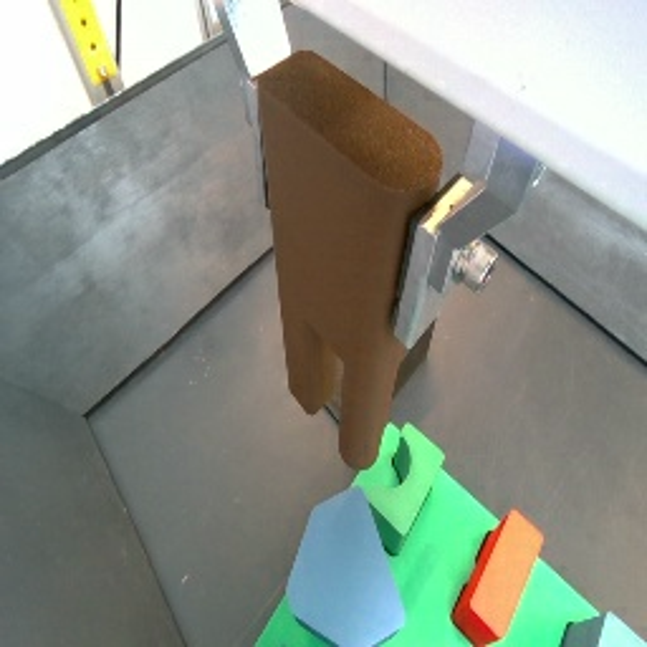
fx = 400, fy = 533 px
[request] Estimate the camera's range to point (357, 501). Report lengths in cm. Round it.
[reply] 24
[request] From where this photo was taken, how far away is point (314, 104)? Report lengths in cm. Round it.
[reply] 13
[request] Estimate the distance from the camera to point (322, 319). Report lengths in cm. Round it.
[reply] 17
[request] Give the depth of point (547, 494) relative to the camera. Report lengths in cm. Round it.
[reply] 39
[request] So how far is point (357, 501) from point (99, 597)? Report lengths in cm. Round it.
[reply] 24
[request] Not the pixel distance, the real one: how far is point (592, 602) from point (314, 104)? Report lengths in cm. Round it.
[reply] 40
